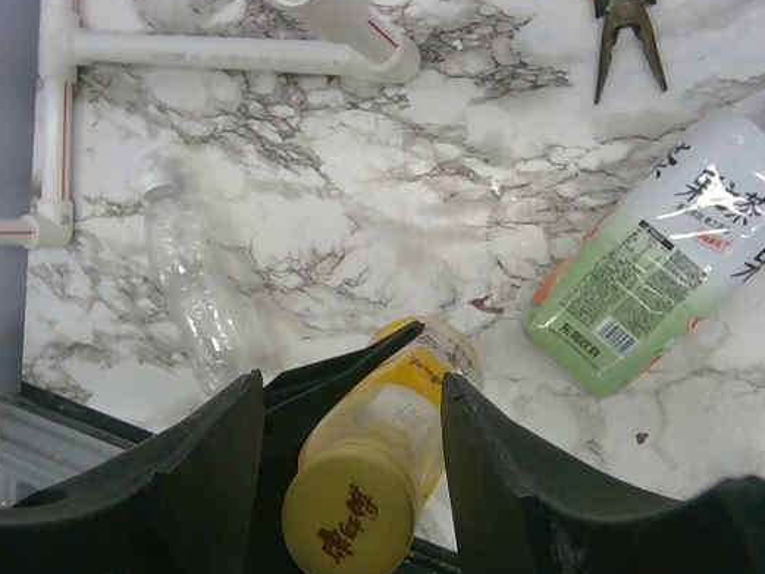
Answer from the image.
To reach the yellow-handled pliers @ 621,12, the hand has to go right.
The lateral shift required before the jaws line up with the yellow bottle @ 370,471 is 0.5 cm to the right.
Ignoring sideways offset, the yellow-handled pliers @ 621,12 are ahead of the fingertips along the approach axis by 31.5 cm.
The yellow cap @ 350,501 sits 3.3 cm from the gripper's fingertips.
